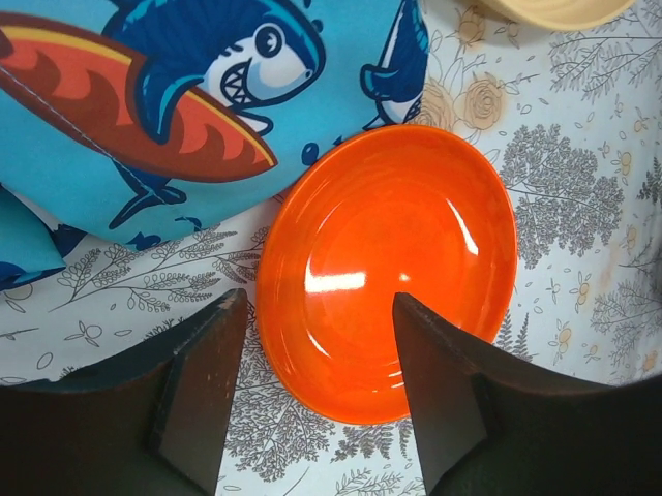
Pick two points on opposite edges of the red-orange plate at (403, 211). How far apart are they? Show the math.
Actual size ≈ 14.6 cm
Opposite edges: (273, 368), (495, 171)
Size in the image = √((495 − 273)² + (368 − 171)²) = 297 px
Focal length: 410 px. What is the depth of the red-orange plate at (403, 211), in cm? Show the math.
Distance from the camera = focal length × actual size / size in the image = 410 × 14.6 / 297 = 20.2 cm
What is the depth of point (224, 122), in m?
0.126
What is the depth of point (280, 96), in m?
0.134
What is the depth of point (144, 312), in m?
0.168
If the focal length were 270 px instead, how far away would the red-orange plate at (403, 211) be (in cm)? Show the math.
Distance from the camera = focal length × actual size / size in the image = 270 × 14.6 / 297 = 13.3 cm
